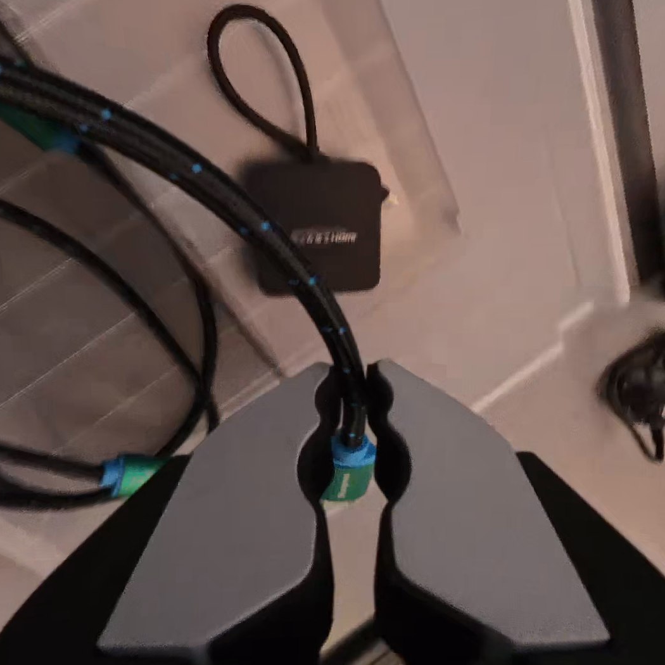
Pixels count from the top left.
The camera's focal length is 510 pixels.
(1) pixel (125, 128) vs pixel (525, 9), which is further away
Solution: pixel (525, 9)
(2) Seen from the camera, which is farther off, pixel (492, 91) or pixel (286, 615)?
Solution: pixel (492, 91)
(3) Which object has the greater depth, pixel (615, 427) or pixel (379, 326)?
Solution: pixel (615, 427)
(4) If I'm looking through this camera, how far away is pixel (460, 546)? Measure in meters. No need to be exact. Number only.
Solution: 0.07
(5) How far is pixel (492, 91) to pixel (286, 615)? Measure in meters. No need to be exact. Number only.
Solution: 0.28
